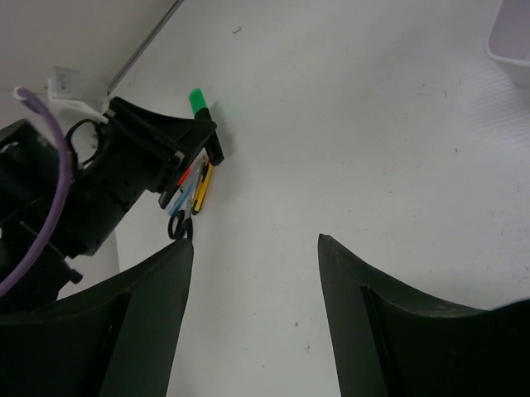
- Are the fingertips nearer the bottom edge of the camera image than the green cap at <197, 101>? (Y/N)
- Y
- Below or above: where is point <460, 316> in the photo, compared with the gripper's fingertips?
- below
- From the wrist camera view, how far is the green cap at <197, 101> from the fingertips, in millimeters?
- 363 mm
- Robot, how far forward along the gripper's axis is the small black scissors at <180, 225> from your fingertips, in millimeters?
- 229 mm
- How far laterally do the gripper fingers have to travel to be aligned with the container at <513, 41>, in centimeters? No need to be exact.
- 15 cm to the right
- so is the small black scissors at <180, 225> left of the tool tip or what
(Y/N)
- Y
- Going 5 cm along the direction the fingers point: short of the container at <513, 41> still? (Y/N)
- Y
